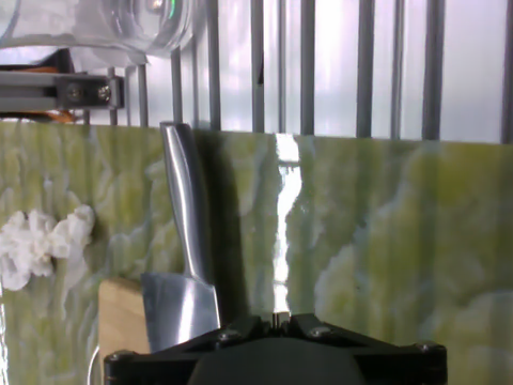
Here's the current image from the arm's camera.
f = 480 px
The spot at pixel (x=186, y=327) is 1.9 centimetres above the counter.
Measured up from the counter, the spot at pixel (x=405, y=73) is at 0.0 centimetres.
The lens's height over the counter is 26.0 centimetres.
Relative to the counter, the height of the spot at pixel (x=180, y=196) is 2.4 centimetres.
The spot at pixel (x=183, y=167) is 2.2 centimetres above the counter.
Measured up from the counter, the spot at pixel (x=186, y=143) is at 1.9 centimetres.
